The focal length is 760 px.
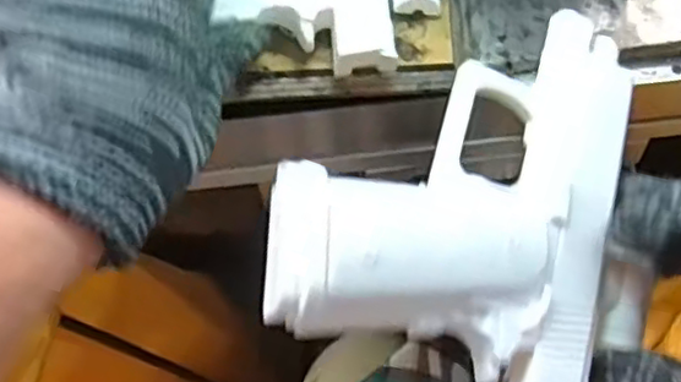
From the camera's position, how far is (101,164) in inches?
9.76

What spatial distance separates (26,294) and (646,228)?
0.186 m

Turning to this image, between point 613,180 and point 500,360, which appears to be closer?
point 500,360

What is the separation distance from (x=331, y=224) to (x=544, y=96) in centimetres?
9.9

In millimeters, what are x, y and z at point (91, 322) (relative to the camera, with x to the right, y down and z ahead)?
(-219, 120, 735)

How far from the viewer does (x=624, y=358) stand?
228 millimetres

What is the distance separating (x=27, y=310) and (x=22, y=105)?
0.200ft

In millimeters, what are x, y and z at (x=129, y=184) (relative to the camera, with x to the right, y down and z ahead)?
(-64, -2, 254)

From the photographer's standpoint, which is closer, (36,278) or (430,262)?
(430,262)

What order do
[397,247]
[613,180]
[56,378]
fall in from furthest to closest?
[56,378] → [613,180] → [397,247]

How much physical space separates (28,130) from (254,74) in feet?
0.345

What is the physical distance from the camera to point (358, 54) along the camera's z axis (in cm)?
29.8

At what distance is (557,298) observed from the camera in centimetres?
22.6

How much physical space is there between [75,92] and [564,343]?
0.166 m

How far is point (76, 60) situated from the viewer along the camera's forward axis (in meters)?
0.253

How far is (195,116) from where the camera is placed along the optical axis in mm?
274

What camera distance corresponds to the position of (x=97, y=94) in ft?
0.826

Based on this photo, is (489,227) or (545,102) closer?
(489,227)

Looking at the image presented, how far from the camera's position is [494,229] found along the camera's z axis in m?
0.222

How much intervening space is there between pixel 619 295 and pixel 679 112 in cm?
17.0

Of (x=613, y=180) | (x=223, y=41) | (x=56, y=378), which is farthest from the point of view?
(x=56, y=378)

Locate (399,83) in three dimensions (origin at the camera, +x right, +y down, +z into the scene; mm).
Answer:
(26, -45, 324)

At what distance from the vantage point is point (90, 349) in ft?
2.433
